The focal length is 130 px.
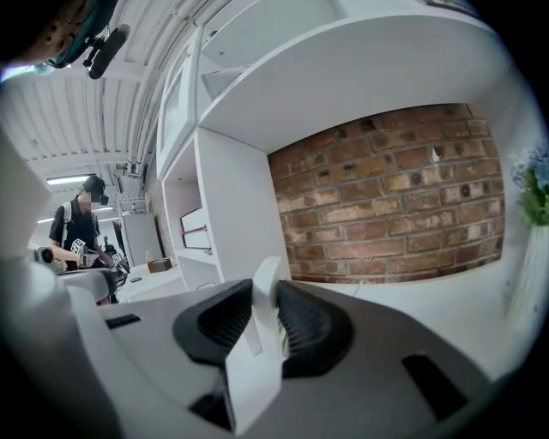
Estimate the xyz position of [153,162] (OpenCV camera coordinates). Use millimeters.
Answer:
(-1910, -942, 1687)

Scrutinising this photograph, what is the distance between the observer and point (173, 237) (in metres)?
0.364

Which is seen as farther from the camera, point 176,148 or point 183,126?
point 176,148

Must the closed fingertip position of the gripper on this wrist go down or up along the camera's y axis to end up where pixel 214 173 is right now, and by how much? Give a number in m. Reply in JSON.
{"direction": "up", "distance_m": 0.133}

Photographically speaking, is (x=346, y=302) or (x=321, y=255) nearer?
(x=346, y=302)

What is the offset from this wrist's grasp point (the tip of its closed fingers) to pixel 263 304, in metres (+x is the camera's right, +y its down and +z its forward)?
(0.005, 0.021, -0.009)

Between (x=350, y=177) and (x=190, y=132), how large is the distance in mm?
409

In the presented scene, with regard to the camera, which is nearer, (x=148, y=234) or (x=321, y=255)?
(x=321, y=255)

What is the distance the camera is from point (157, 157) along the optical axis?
1.125 feet

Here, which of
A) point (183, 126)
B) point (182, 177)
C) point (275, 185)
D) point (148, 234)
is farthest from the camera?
point (148, 234)

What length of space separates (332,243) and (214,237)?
346mm

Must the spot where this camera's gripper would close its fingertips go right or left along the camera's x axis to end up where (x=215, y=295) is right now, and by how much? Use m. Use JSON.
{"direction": "left", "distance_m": 0.025}

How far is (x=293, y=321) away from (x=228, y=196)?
21.8 centimetres

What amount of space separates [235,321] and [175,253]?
405 millimetres

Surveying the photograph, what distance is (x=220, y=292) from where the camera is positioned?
7.6 centimetres

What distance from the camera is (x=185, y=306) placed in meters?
0.054

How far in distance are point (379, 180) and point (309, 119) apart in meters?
0.245

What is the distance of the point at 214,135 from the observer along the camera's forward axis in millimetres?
227

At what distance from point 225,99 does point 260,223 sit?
252 mm

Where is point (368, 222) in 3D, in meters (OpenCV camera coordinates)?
(0.289, 0.013, 0.311)

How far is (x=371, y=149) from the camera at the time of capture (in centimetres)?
27.6

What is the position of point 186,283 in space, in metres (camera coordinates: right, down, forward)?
(-0.268, 0.221, 0.368)

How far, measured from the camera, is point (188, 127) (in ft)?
0.636

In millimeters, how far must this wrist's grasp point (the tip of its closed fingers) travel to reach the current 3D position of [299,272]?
408

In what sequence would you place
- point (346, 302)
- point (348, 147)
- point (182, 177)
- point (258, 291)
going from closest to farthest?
point (346, 302)
point (258, 291)
point (348, 147)
point (182, 177)

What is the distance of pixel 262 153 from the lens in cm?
36.3

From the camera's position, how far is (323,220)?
38.8cm
